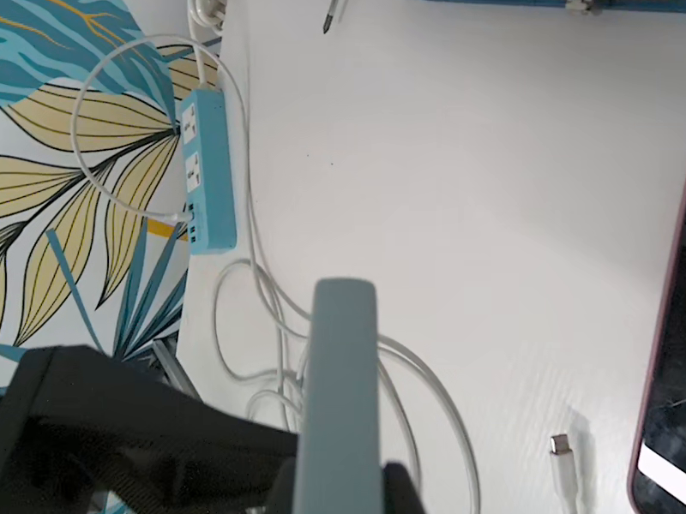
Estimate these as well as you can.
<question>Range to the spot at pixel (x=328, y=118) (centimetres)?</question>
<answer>It's 44.2 cm away.</answer>
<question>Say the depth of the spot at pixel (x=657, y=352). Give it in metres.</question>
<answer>Around 0.250 m.</answer>
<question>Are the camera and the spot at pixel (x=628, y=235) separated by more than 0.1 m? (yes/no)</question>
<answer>Yes</answer>
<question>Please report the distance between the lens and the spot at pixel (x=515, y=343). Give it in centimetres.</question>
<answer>31.7 cm from the camera.</answer>
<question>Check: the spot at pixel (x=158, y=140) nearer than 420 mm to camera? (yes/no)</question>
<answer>No</answer>
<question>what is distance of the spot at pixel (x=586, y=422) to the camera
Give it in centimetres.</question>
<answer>Its depth is about 28.8 cm.</answer>
